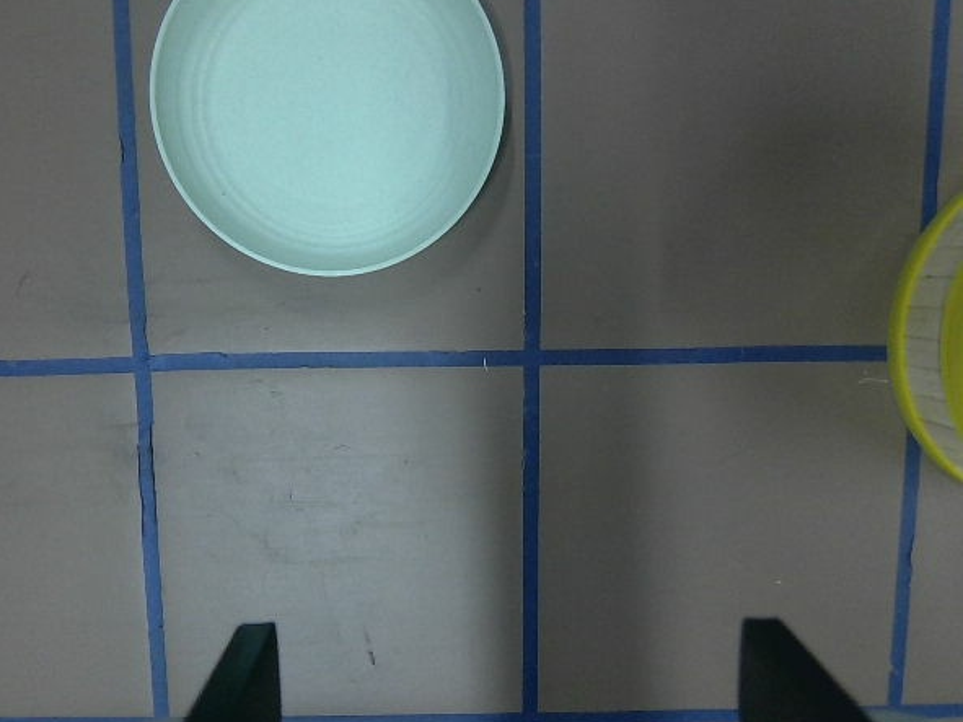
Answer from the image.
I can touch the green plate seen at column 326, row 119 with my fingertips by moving 84 millimeters to the left, 174 millimeters up and 307 millimeters forward.
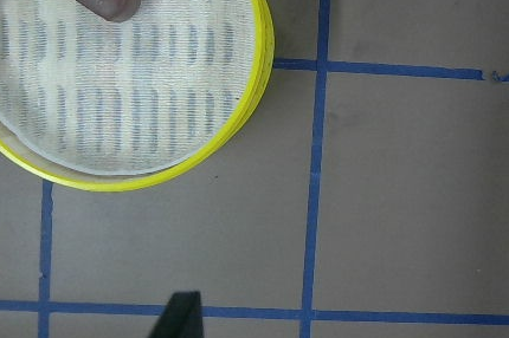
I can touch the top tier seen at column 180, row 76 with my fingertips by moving 123 millimeters to the left, 52 millimeters up and 265 millimeters forward.
